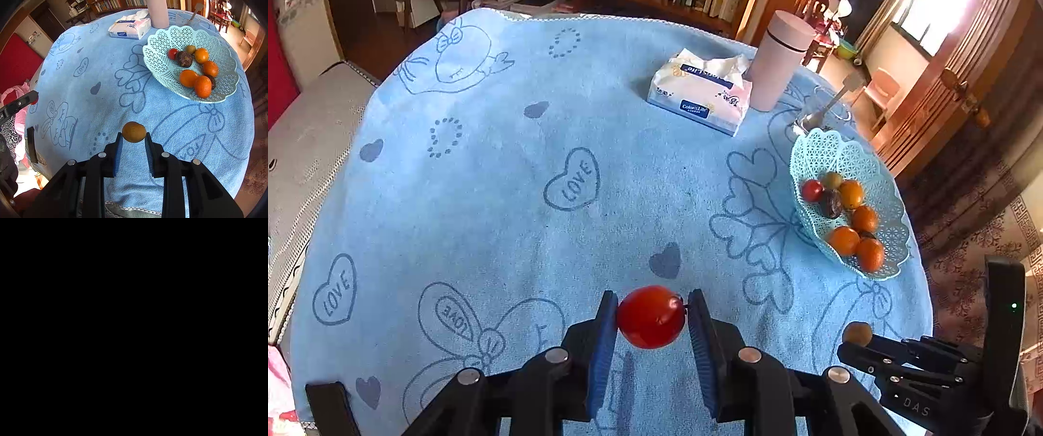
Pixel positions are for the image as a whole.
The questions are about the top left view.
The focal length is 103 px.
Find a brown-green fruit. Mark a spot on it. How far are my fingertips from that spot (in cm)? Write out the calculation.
Where the fingertips would meet: at (133, 138), depth ≈ 12.9 cm
Brown-green fruit: at (134, 131), depth ≈ 10.5 cm
Forward = object depth − fingertip depth = 10.5 − 12.9 = -2.4 cm
Right of the fingertips ≈ 0.0 cm
Down from the fingertips ≈ -1.4 cm
Total distance = √(forward² + right² + down²) = √((-2.4)² + 0.0² + (-1.4)²) = 2.8 cm
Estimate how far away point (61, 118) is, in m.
0.262
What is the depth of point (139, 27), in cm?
23.1
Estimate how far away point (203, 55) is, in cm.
16.6
